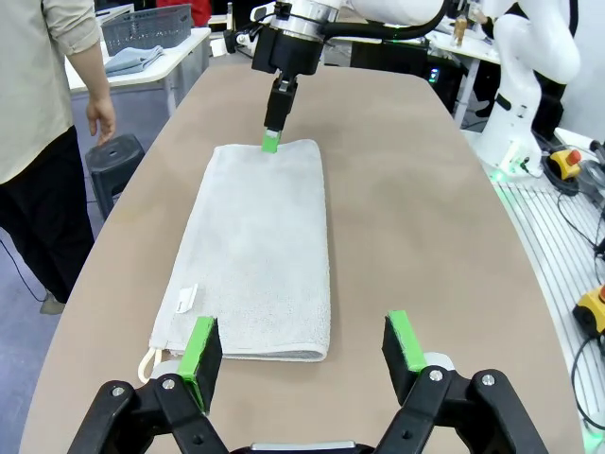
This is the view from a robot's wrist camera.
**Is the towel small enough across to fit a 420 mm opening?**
Yes.

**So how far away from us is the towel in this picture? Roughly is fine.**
~409 mm.

